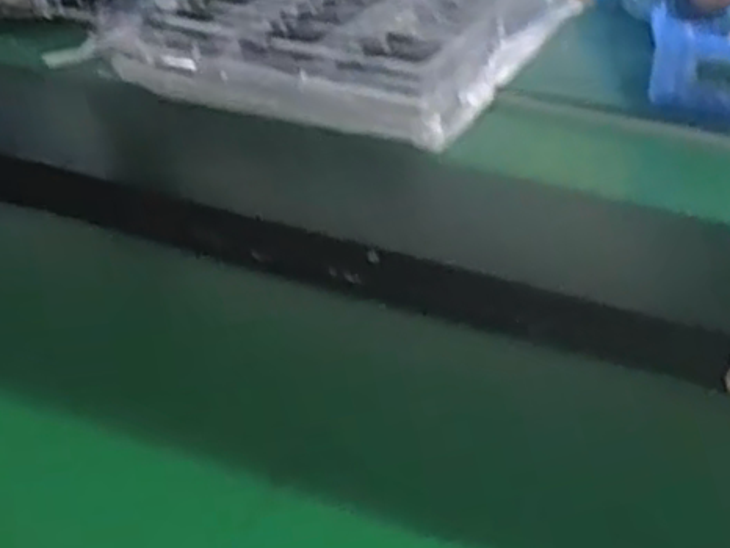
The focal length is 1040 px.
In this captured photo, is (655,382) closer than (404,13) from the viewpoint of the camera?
Yes

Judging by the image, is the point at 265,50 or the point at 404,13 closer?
the point at 265,50

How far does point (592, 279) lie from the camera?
0.726 metres

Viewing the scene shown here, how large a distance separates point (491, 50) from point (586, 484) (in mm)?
458

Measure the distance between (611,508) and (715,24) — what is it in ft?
2.141

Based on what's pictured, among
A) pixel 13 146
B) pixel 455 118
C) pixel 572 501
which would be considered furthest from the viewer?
pixel 13 146

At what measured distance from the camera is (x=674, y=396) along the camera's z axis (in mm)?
563

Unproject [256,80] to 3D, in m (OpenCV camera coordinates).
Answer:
(-0.087, -0.154, 0.835)

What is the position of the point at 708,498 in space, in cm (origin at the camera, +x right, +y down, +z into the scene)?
(18.3, 12.0, 55.1)

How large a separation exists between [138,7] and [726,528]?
643 mm

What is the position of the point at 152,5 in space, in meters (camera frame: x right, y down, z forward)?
(-0.183, -0.233, 0.909)

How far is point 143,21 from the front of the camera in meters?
0.881

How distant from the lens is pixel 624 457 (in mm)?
562

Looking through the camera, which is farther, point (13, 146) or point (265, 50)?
point (13, 146)

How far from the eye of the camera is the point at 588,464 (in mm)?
562

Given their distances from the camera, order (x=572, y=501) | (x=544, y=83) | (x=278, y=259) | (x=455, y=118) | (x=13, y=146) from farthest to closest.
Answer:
(x=13, y=146)
(x=544, y=83)
(x=455, y=118)
(x=278, y=259)
(x=572, y=501)

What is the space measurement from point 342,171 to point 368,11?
16.1 cm

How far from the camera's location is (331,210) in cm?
84.6

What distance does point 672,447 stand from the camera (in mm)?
559

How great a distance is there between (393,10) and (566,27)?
22.2 centimetres

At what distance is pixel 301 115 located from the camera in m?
0.824

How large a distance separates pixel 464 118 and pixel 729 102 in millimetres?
222

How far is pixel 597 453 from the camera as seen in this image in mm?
563
